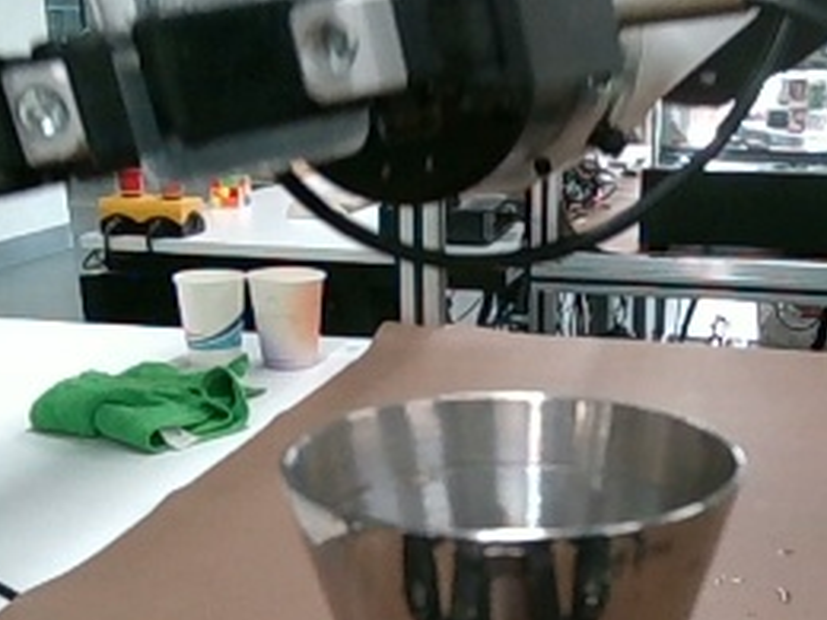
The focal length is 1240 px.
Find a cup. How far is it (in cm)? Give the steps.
Pixel: (284, 287)
Opposite edges: (284, 268), (284, 367)
Apparent size = 367 - 268 = 99 px
Real size ≈ 9.3 cm
Depth = focal length × real size / apparent size = 1240 × 9.3 / 99 = 116.5 cm
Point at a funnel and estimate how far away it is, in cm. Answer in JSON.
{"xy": [510, 542], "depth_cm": 10.9}
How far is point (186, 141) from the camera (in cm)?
23.3
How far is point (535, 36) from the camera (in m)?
0.248
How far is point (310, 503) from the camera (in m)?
0.118
